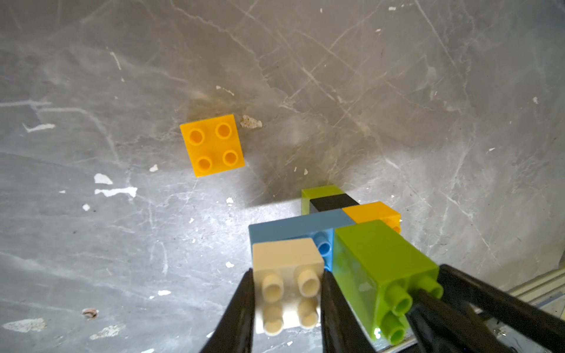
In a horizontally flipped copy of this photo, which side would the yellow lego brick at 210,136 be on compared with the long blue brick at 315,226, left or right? right
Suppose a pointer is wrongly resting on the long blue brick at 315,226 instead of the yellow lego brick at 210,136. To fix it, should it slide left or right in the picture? left
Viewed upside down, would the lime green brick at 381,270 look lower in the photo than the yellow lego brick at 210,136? no
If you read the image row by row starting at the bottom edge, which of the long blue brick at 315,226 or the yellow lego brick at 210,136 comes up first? the long blue brick
